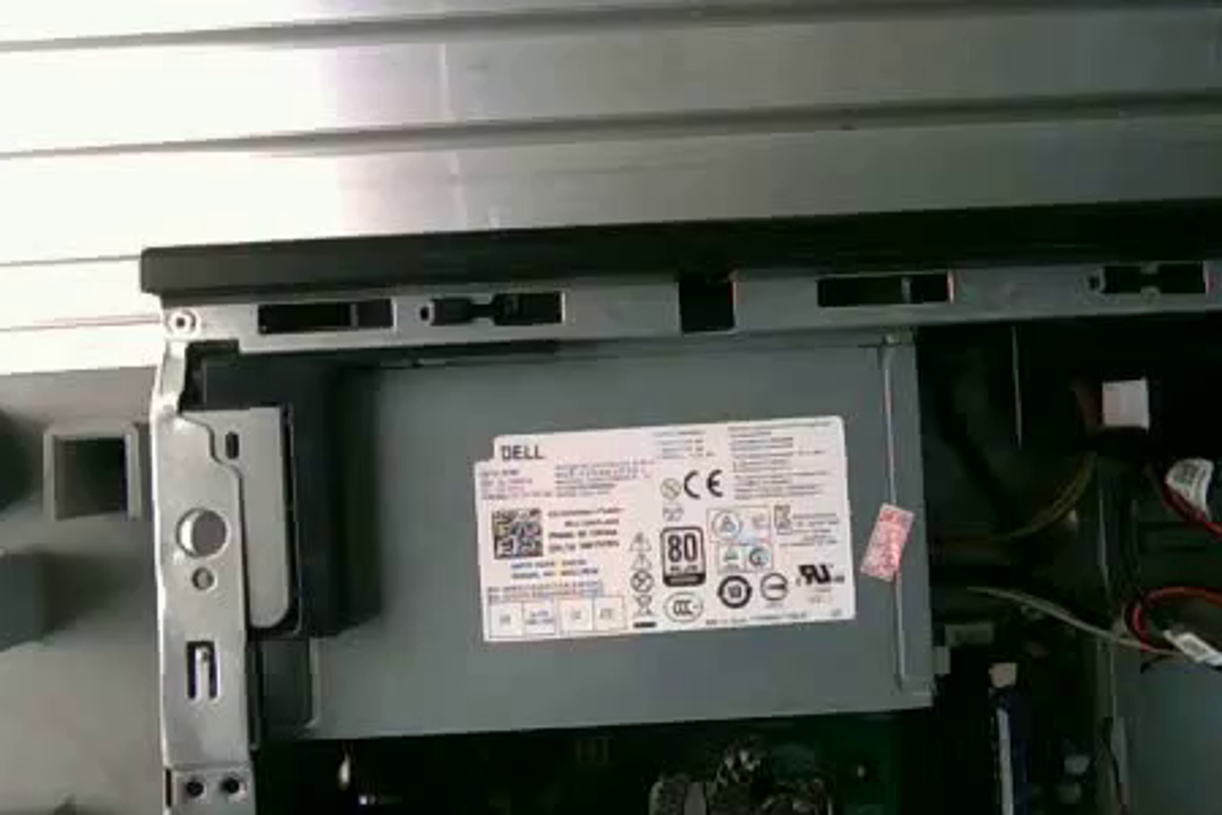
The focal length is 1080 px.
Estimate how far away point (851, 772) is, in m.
0.360
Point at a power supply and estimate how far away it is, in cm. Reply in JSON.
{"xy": [642, 531], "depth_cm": 22.2}
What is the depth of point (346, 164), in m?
0.378
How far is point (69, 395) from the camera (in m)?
0.370
